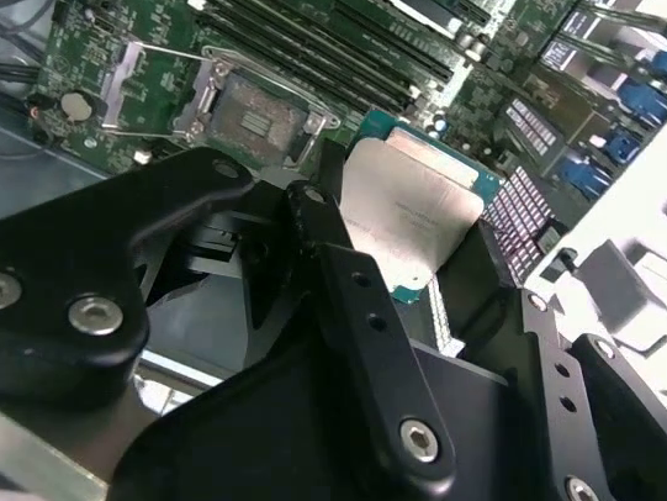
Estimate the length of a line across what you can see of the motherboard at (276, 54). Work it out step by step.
Actual size ≈ 33.4 cm
Opposite edges: (46, 54), (540, 54)
Apparent size = 540 − 46 = 494 px
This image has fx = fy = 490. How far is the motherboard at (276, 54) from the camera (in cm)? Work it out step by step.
Depth = focal length × actual size / apparent size = 490 × 33.4 / 494 = 33.1 cm
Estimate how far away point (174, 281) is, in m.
0.099
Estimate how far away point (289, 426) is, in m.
0.064
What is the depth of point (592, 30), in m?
0.318
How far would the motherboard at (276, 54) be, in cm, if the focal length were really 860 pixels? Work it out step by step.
Depth = focal length × actual size / apparent size = 860 × 33.4 / 494 = 58.1 cm
